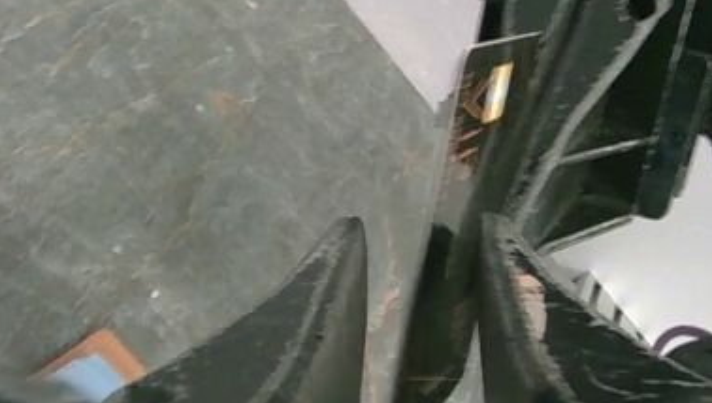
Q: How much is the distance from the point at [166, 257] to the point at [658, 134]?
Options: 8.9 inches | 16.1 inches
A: 8.9 inches
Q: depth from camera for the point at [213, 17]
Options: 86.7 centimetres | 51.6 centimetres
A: 51.6 centimetres
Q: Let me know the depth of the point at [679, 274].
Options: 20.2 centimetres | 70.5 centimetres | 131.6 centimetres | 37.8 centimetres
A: 70.5 centimetres
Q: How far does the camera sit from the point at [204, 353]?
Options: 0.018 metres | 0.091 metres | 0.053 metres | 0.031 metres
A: 0.091 metres
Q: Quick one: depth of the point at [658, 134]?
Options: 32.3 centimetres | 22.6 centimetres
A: 22.6 centimetres
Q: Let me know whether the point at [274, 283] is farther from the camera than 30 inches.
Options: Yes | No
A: No
